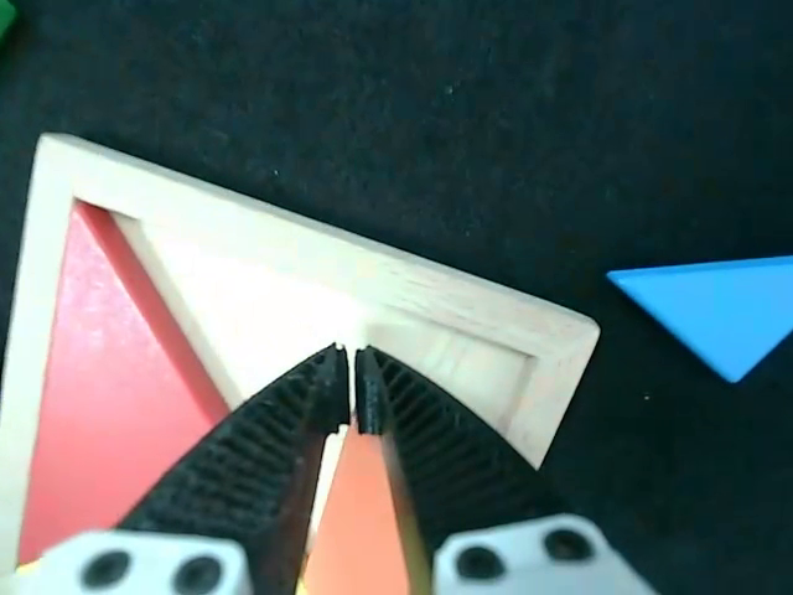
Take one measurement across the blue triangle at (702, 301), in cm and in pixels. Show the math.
Actual size ≈ 2.2 cm
Edges: (699, 263), (707, 364)
Apparent size = √((707 - 699)² + (364 - 263)²) = 101 px
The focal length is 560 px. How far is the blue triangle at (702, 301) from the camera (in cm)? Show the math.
Distance from the camera = focal length · actual size / apparent size = 560 · 2.2 / 101 = 12.2 cm
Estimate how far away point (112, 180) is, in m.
0.119
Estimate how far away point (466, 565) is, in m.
0.076
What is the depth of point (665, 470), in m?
0.133
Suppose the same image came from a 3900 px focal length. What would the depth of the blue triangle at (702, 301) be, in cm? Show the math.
Distance from the camera = focal length · actual size / apparent size = 3900 · 2.2 / 101 = 85.0 cm
